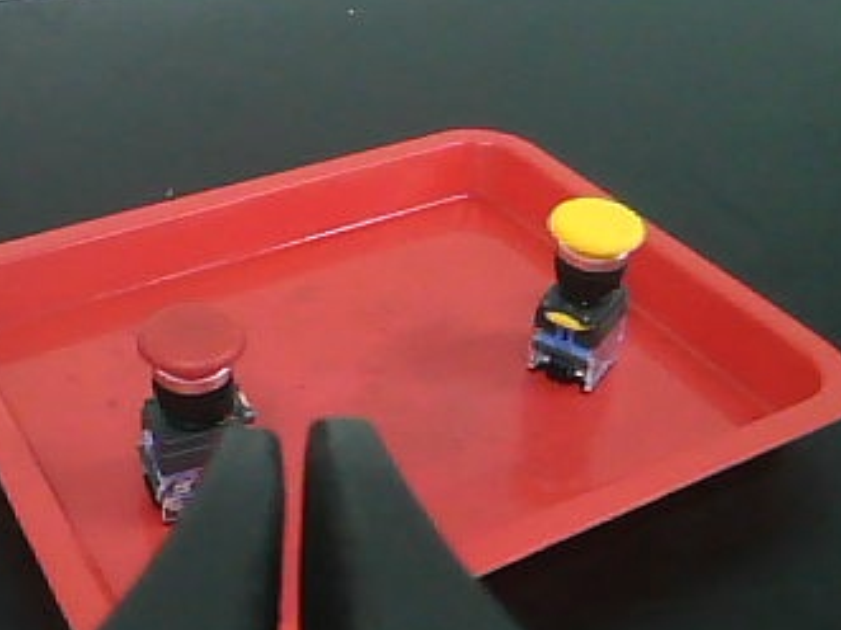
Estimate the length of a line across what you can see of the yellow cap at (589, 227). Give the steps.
Actual size ≈ 3.8 cm
Endpoints: (550, 223), (643, 233)
Size in pixels = √((643 − 550)² + (233 − 223)²) = 94 px
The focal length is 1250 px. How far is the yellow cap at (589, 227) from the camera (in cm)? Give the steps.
Distance from the camera = focal length × actual size / size in pixels = 1250 × 3.8 / 94 = 50.5 cm
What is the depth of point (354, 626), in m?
0.084
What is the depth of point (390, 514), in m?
0.097
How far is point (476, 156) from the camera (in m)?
0.675
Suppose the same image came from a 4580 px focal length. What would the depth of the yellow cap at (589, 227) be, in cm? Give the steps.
Distance from the camera = focal length × actual size / size in pixels = 4580 × 3.8 / 94 = 185.1 cm
